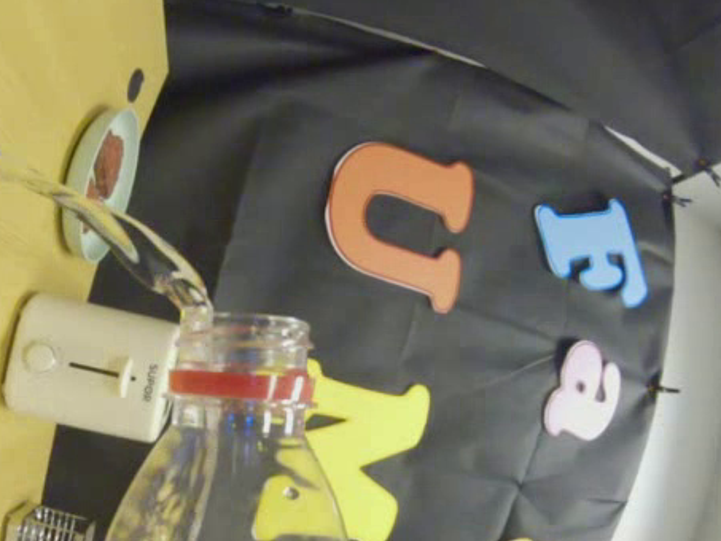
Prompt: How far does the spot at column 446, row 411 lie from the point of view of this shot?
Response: 0.95 m

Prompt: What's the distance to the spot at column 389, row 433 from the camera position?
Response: 0.89 m

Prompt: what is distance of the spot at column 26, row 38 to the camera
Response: 0.26 m

